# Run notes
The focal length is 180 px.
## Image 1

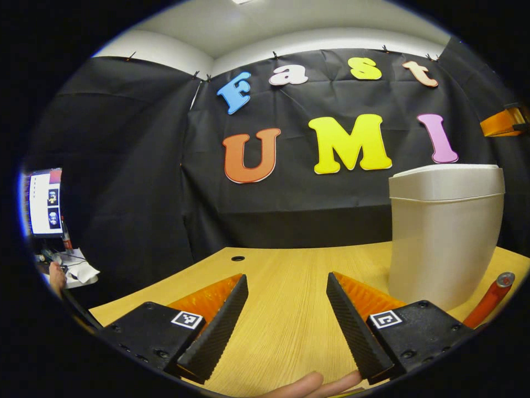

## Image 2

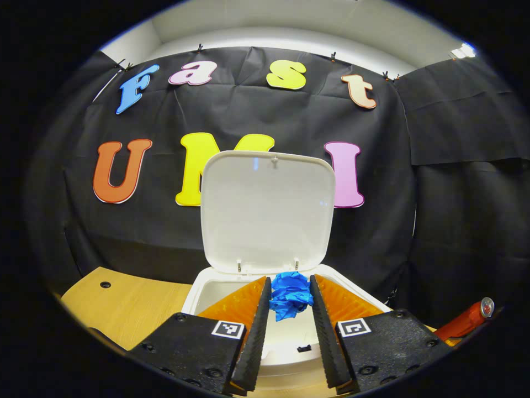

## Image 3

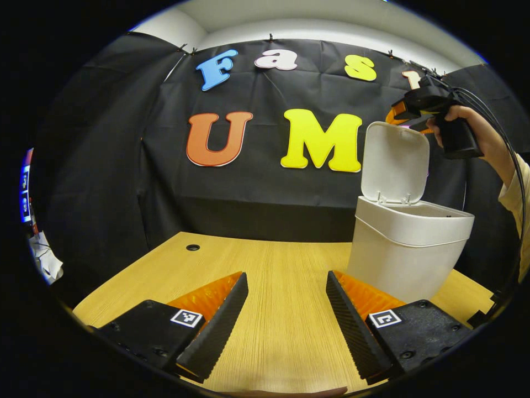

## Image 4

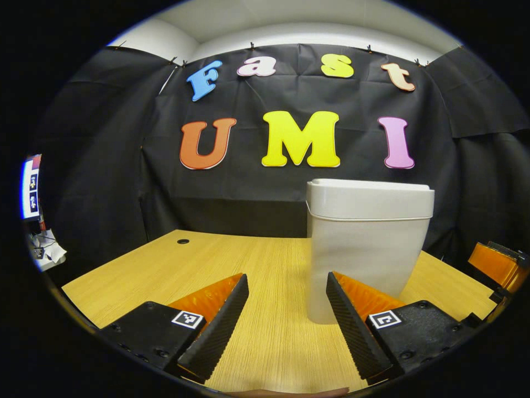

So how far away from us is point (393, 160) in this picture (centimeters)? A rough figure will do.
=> around 64 centimeters
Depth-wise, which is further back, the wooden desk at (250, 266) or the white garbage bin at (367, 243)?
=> the wooden desk
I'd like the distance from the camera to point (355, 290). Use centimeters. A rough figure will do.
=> around 10 centimeters
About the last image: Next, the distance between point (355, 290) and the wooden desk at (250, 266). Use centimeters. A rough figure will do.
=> around 45 centimeters
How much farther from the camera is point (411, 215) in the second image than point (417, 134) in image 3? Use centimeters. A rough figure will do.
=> 36 centimeters
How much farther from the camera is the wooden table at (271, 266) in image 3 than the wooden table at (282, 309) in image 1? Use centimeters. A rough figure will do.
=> 24 centimeters
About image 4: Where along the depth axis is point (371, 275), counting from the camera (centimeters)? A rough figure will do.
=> around 20 centimeters
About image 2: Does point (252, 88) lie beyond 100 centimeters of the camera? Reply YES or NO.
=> NO
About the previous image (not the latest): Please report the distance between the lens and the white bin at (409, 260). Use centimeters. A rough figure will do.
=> around 17 centimeters
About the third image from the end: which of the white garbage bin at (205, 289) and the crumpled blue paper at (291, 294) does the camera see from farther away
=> the white garbage bin
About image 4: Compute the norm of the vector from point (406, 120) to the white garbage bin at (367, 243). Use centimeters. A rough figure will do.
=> around 88 centimeters
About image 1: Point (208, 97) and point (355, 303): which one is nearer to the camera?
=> point (355, 303)
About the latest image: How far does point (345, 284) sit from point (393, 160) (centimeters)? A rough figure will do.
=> around 79 centimeters
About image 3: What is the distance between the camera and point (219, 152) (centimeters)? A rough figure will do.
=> around 73 centimeters
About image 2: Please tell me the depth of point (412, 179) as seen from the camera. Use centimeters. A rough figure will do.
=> around 62 centimeters
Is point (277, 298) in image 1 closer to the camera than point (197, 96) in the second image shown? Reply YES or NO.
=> YES
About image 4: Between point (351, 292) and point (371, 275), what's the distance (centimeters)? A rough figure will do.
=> around 15 centimeters
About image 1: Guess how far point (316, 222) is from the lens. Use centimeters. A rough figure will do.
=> around 71 centimeters
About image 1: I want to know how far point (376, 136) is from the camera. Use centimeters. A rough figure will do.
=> around 62 centimeters
